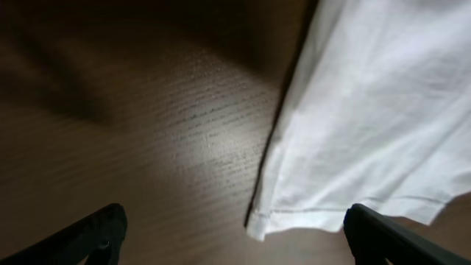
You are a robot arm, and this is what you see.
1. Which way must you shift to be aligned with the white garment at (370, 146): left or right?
right
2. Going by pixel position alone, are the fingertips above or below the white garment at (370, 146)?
below
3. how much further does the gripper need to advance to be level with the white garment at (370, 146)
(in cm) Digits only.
7.3
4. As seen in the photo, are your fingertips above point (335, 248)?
yes
